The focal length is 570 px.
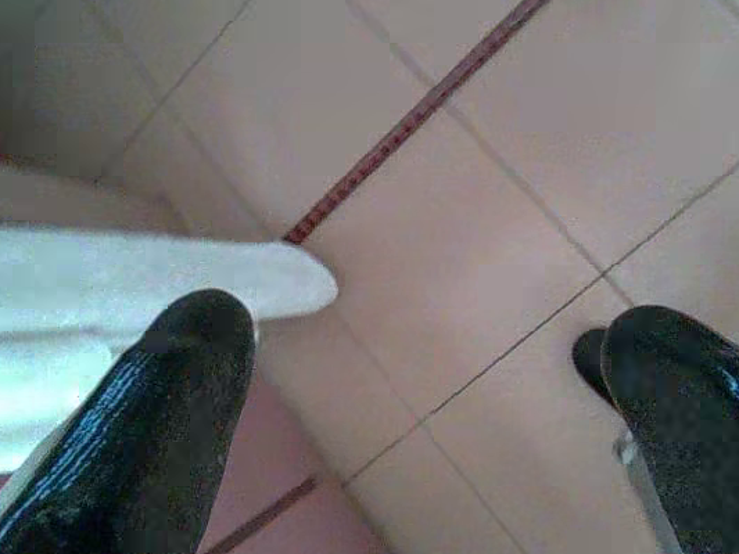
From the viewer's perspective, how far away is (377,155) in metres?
0.785

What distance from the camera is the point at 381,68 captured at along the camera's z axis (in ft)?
2.573

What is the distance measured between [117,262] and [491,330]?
0.467 metres

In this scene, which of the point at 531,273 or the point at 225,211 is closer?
the point at 531,273

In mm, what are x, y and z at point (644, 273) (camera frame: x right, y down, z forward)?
(327, -4, 657)

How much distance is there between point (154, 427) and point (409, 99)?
753 mm

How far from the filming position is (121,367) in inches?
2.80

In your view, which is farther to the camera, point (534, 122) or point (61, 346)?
point (534, 122)

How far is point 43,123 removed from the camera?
1049 millimetres

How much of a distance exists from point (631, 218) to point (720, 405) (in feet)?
2.146

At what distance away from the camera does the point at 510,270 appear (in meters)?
0.716

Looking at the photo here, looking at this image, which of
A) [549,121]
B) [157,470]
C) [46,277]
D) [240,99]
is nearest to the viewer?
[157,470]

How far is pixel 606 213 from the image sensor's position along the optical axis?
669 millimetres

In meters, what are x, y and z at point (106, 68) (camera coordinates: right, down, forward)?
(-0.448, -0.356, 0.984)

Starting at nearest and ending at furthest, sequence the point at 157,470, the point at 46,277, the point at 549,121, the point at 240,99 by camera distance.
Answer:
1. the point at 157,470
2. the point at 46,277
3. the point at 549,121
4. the point at 240,99

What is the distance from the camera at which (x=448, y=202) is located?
2.443 ft

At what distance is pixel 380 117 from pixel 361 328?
0.298m

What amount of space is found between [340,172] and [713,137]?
0.473 metres

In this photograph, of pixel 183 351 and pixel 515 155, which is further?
pixel 515 155

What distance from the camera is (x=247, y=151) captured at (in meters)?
0.887

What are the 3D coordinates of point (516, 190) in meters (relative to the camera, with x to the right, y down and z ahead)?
(0.186, -0.109, 0.708)

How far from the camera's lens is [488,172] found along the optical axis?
721 mm

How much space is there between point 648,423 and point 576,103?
26.32 inches
